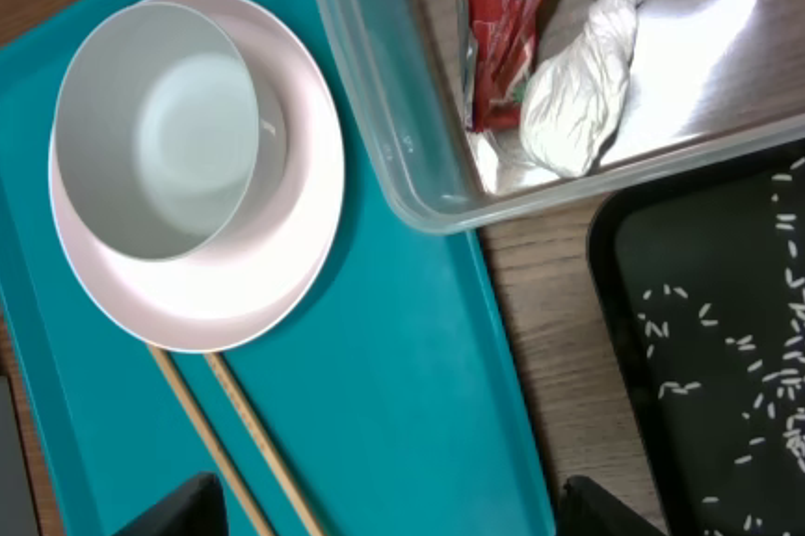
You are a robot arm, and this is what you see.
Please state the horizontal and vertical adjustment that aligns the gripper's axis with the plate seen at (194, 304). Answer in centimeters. Move 11.0cm to the left and 7.7cm down.
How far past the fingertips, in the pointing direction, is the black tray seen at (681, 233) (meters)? 0.167m ahead.
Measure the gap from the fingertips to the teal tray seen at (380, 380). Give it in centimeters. Around 21.3cm to the teal tray seen at (380, 380).
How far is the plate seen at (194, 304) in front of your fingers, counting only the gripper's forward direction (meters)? It's 0.228m.
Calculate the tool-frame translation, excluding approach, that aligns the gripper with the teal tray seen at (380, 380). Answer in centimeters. Move 0.6cm to the left and 10.0cm down.
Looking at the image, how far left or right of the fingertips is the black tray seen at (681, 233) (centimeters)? About 12.1cm to the right, I think.
